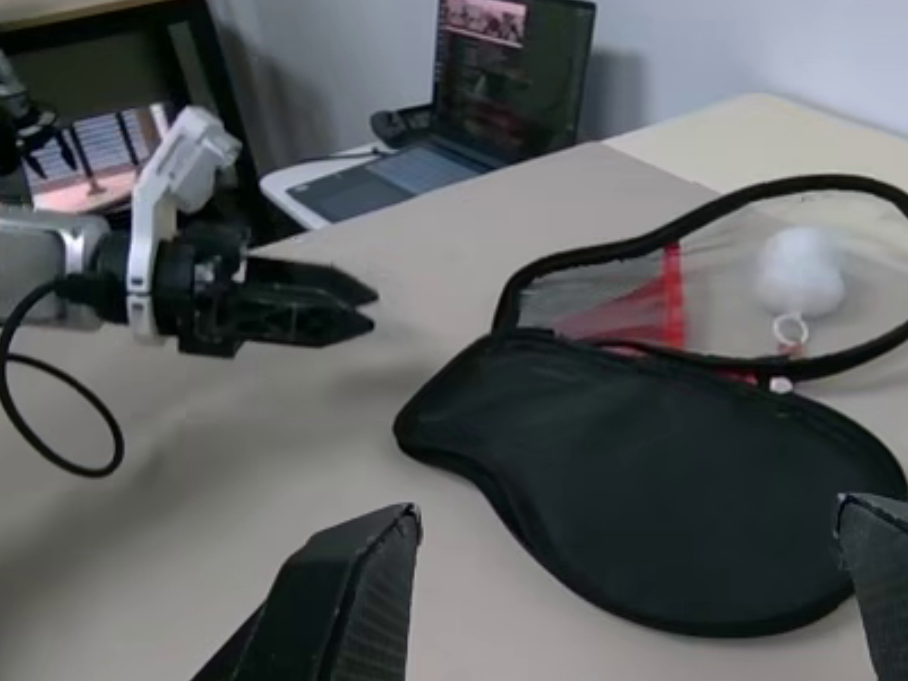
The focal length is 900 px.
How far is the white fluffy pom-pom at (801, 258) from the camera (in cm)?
59.3
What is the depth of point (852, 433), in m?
0.458
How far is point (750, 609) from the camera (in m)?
0.379
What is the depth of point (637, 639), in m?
0.381
